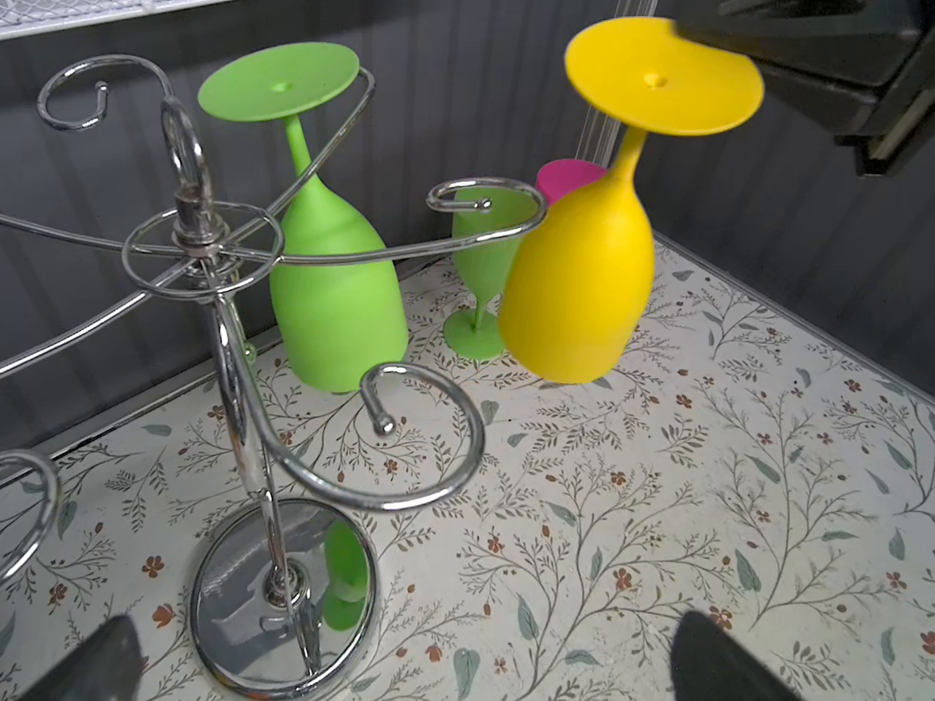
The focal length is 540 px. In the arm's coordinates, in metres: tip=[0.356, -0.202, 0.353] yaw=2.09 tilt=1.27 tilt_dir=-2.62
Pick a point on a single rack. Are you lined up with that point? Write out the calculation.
Single rack: pixel (234, 606)
Where the gripper would land if it went straight down: below the image
Gap right in the image ~ -0.123 m
Gap up in the image ~ 0.130 m
Image right, in the arm's axes = (cos(yaw), sin(yaw)) = (cos(2.09), sin(2.09)) = (-0.496, 0.868)
Image up, in the arm's axes = (-sin(yaw), cos(yaw)) = (-0.868, -0.496)
Move = gap right * image right + gap up * image up = -0.123 * (-0.496, 0.868) + 0.130 * (-0.868, -0.496) = (-0.052, -0.171) m
Goal = tip + move = (0.356, -0.202) + (-0.052, -0.171) = (0.304, -0.373) m
Distance to move = sqrt((-0.052)**2 + (-0.171)**2) = 0.179 m
Lined up (within 0.02 m)? 0.179 >= 0.02, so no
